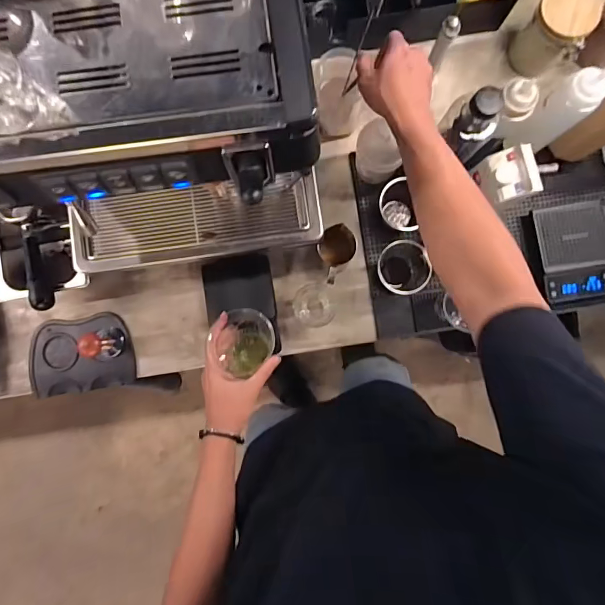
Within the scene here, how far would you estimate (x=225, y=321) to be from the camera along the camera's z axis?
617 millimetres

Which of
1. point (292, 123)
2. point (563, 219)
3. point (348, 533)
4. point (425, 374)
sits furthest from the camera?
point (425, 374)

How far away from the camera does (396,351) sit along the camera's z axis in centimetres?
156.7

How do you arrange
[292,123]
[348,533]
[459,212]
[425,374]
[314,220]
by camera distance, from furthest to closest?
[425,374] → [314,220] → [348,533] → [459,212] → [292,123]

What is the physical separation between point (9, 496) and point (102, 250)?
1.468 meters

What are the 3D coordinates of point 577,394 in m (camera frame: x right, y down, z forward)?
(0.194, 0.065, 0.300)

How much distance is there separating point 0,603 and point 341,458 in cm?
185.3

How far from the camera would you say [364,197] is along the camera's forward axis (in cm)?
83.9

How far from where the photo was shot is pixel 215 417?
577mm

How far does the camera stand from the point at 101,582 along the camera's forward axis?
5.217ft

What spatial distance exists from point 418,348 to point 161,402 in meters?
0.969

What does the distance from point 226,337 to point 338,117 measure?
0.473m

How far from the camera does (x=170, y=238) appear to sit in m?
0.677

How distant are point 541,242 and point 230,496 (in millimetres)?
703

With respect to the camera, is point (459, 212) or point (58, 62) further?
point (459, 212)

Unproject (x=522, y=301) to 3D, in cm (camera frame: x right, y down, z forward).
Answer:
(21.2, -0.2, 40.5)

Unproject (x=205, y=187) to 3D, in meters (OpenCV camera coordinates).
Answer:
(-0.156, -0.185, 0.669)

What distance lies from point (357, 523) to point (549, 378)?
0.284 meters

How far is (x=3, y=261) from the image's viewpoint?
760 millimetres

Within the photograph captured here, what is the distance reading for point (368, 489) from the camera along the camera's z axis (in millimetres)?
498

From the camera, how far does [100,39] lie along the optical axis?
1.156 feet

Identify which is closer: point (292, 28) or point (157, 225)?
point (292, 28)

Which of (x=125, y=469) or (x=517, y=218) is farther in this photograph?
(x=125, y=469)
